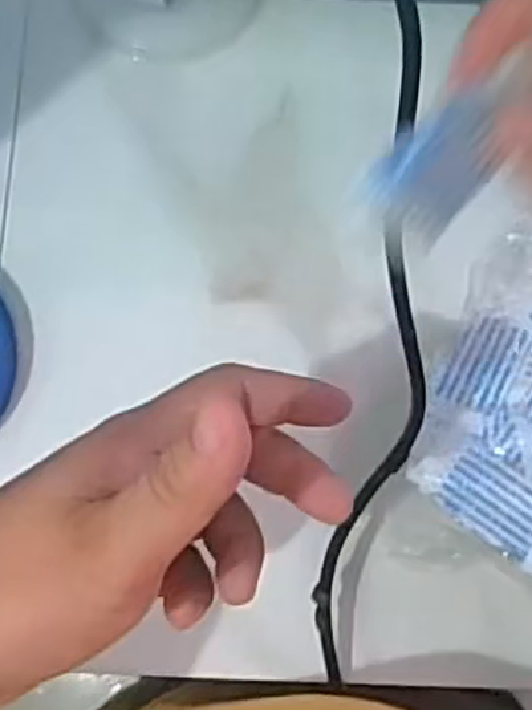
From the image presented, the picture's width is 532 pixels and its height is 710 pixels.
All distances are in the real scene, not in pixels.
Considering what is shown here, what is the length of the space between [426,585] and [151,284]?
0.206 metres

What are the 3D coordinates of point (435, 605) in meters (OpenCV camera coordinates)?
(0.080, 0.118, 0.448)

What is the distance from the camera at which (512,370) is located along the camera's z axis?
0.443m

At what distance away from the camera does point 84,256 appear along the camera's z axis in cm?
50.1

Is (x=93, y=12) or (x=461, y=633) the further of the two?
(x=93, y=12)

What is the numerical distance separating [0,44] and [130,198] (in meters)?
0.114

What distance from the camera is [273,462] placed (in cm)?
33.9

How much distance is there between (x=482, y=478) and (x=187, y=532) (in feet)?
0.673

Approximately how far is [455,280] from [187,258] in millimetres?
142

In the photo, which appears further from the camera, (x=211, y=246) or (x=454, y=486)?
(x=211, y=246)

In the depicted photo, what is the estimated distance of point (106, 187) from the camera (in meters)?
0.504

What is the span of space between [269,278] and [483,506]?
162mm

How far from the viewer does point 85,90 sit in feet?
1.673

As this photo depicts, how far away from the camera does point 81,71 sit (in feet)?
1.676

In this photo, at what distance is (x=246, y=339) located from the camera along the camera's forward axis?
494 mm

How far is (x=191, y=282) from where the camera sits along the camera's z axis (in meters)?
0.500

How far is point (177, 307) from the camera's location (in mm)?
498

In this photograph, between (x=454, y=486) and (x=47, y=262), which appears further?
(x=47, y=262)

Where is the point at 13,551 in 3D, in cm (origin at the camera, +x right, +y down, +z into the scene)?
(-7.0, 5.4, 27.5)

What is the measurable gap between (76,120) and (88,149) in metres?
0.018

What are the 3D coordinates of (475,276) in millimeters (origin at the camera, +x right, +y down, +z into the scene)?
(104, -39, 460)
